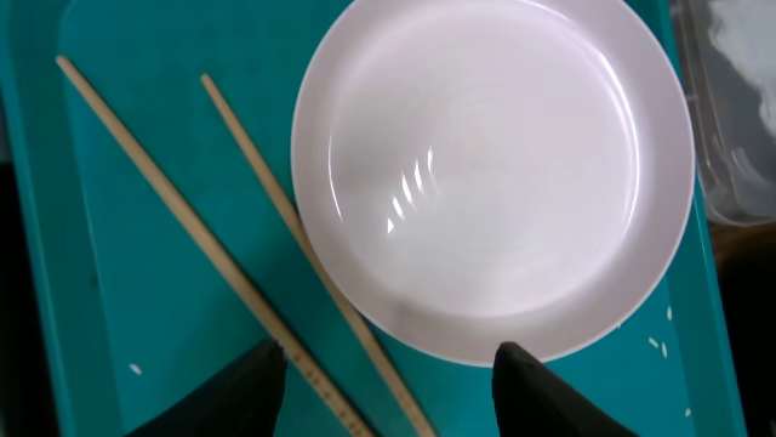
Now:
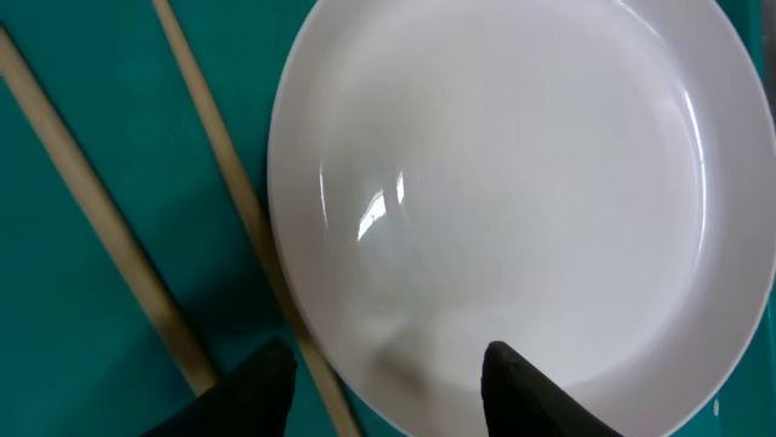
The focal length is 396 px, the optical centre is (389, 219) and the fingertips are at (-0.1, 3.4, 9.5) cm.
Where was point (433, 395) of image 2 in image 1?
[439, 322]
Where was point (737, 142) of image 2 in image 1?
[654, 104]
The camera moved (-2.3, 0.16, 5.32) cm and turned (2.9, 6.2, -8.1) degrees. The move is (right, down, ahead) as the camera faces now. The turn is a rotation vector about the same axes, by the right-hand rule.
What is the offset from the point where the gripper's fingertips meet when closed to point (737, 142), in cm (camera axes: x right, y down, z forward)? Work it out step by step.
In image 1: (654, 104)
Lens distortion: small
With the camera's turn undone = (654, 104) rotated by (-2.9, -6.2, 8.1) degrees = (605, 164)
Parallax in x = 605 - 737 = -132 px
Pixels from centre = 605 - 389 = 216 px
Depth = (focal length · move right - pixels from centre · move ahead) / parallax = (396 · (-2.3) - 216 · 5.32) / (-132) = (-910.8 - 1149.12) / (-132) = -2059.92 / (-132) = 15.6 cm
Right of the camera ≈ 13.9 cm
Down from the camera ≈ -3.1 cm
From the fingertips = (right, down, depth) - fingertips = (13.9, -3.1, 15.6) - (-0.1, 3.4, 9.5) = (14.0, -6.5, 6.1) cm
Would the fingertips close on that exact spot? no
